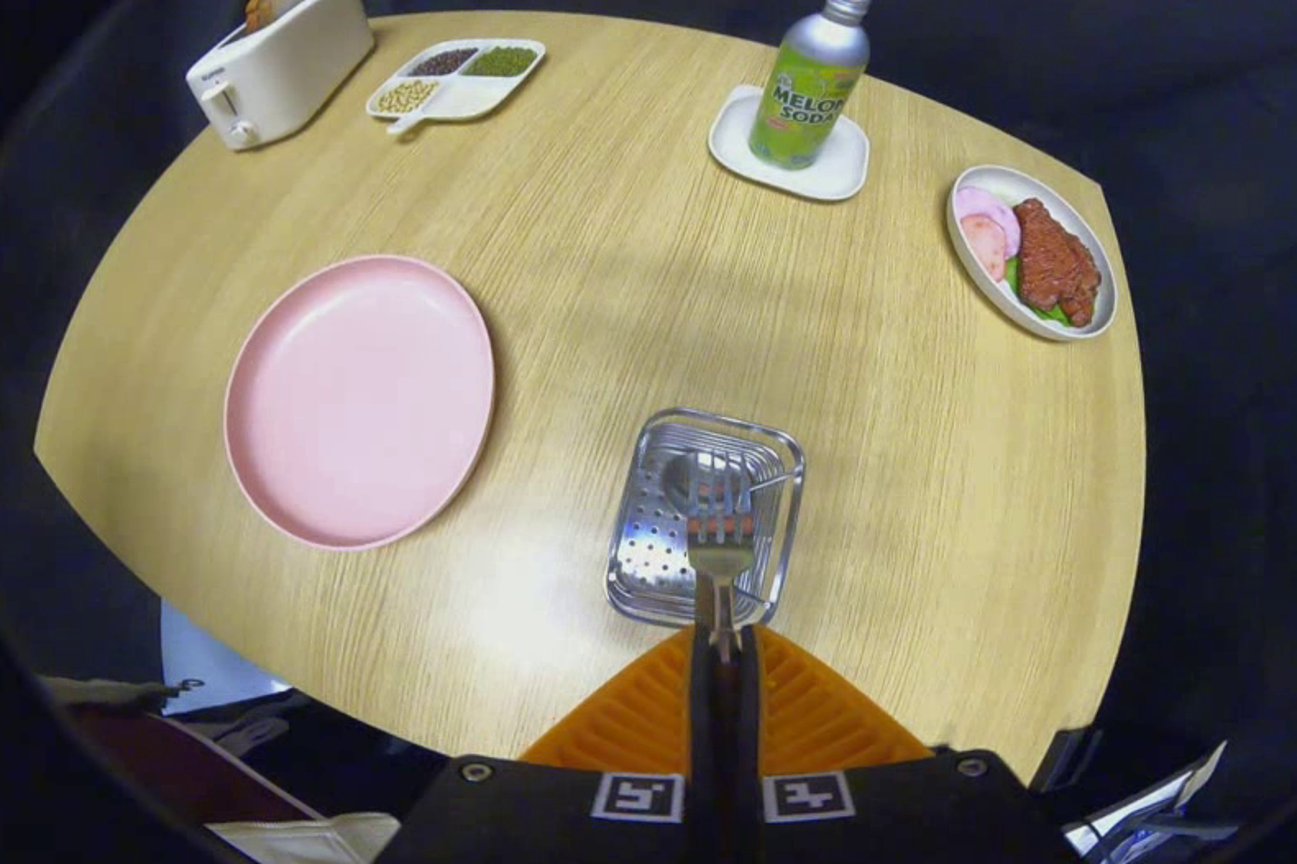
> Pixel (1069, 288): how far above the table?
3.7cm
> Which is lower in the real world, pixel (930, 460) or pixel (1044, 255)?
Pixel (930, 460)
